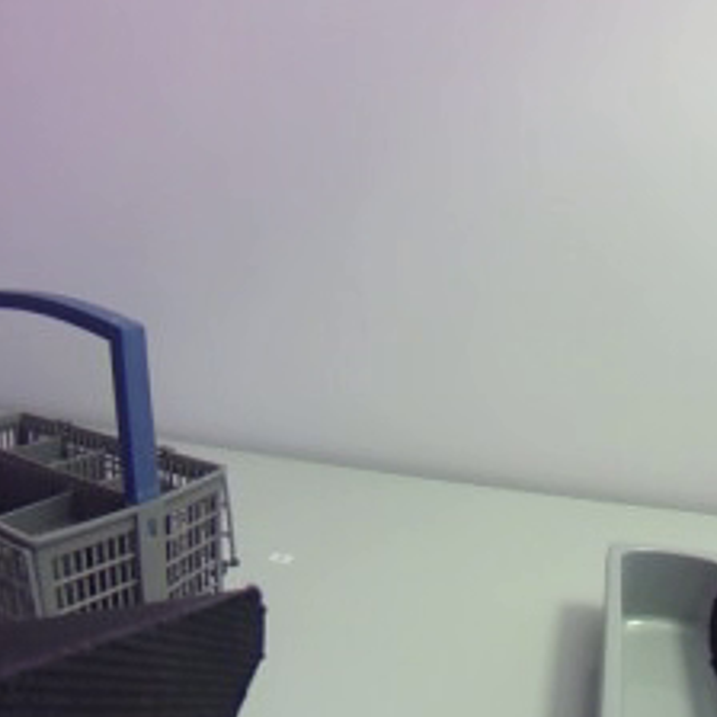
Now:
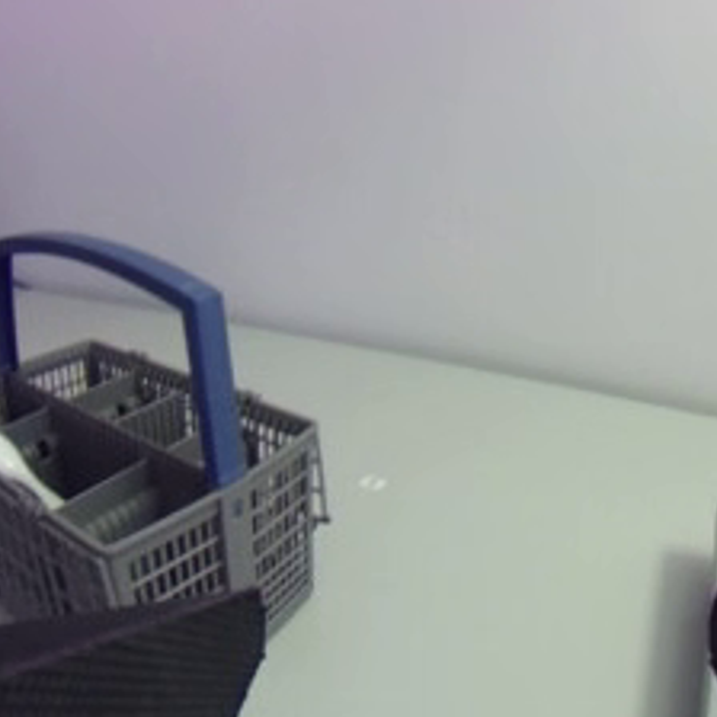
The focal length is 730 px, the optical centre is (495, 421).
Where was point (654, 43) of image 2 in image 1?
[532, 152]
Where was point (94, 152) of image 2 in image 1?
[22, 266]
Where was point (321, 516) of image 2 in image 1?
[230, 561]
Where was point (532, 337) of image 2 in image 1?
[431, 436]
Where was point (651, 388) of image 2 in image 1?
[546, 478]
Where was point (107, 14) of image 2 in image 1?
[40, 134]
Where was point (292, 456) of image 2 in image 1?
[203, 491]
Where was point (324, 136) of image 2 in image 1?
[235, 251]
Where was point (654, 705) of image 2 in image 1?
out of view
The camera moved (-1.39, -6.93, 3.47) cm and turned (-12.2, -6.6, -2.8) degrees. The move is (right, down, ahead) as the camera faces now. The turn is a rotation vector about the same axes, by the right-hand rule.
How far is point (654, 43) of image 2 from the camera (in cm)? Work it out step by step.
Same point in image 1: (532, 152)
Lens distortion: too large to triangulate
Estimated depth ≈ 61.8 cm
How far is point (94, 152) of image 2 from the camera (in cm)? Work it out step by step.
Same point in image 1: (22, 266)
Lens distortion: too large to triangulate
Estimated depth ≈ 80.8 cm
